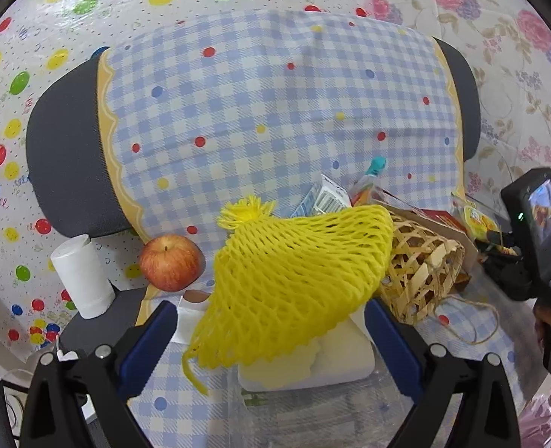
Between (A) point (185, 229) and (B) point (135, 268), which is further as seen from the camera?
(B) point (135, 268)

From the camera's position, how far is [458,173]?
34.1cm

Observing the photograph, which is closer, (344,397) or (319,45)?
(344,397)

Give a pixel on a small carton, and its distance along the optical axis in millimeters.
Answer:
(328, 199), 238 millimeters

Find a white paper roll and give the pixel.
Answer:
(81, 282)

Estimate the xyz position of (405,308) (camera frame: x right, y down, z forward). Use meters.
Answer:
(0.101, 0.064, 0.151)

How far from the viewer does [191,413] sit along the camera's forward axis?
5.67 inches

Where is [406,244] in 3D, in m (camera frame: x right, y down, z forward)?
(0.109, 0.016, 0.171)

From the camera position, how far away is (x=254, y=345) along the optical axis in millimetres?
109

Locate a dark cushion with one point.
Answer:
(64, 165)

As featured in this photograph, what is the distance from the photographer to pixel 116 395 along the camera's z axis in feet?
0.132

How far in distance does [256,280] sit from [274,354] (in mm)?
54

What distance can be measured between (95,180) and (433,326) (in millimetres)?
436

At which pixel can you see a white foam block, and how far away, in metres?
(317, 357), 0.143 metres

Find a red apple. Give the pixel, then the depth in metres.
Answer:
[172, 261], 0.261 metres

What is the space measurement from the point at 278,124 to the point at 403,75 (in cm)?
23.4

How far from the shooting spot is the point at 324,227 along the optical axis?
19.9cm

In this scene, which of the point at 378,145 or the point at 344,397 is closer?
the point at 344,397

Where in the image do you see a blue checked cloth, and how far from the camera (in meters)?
(272, 108), 0.247 meters

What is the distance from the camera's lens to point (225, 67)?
0.726 ft

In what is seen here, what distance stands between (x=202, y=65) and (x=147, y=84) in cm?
7.1

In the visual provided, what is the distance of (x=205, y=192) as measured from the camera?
27.9 centimetres

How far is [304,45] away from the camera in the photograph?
23.3 cm
